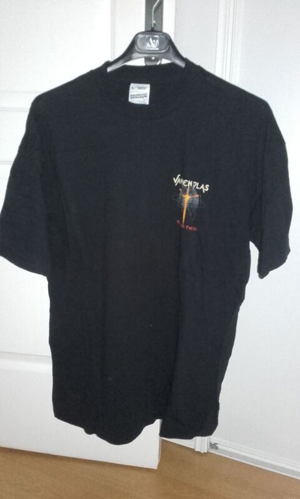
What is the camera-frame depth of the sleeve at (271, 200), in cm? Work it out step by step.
Edges: (271, 109), (260, 278)
Actual size parallel to the image plane ≈ 32.6 cm
Apparent size = √((271 − 260)² + (278 − 109)²) = 169 px
Focal length ≈ 420 px
Depth = focal length × actual size / apparent size = 420 × 32.6 / 169 = 81.0 cm
